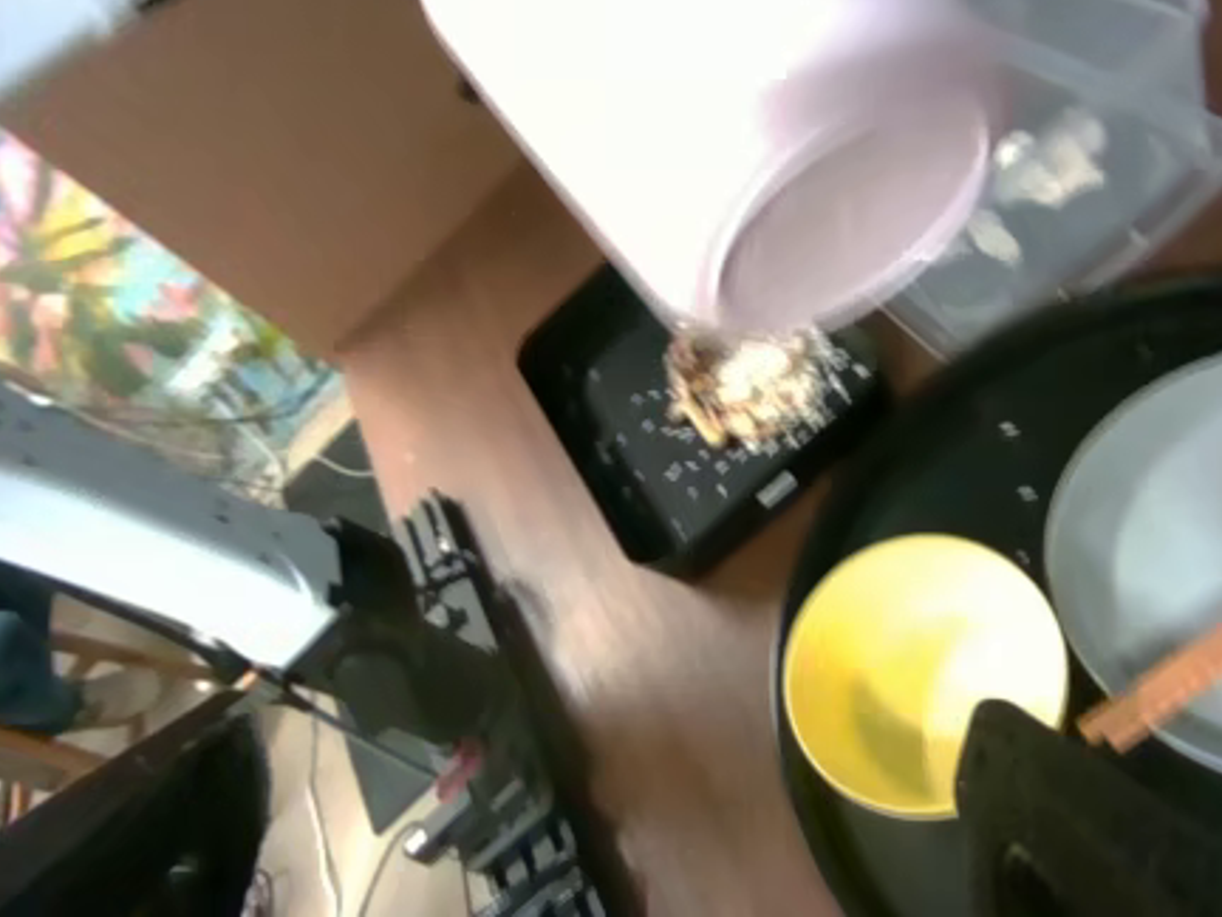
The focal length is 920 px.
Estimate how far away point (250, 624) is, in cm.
44.2
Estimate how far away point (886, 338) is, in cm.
55.6
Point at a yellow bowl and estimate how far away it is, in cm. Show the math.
Position in the image: (923, 638)
Opposite edges: (814, 762), (1026, 574)
Size in pixels = √((1026 - 814)² + (762 - 574)²) = 283 px
Real size ≈ 12.0 cm
Depth = focal length · real size / size in pixels = 920 · 12.0 / 283 = 39.0 cm
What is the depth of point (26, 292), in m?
2.337
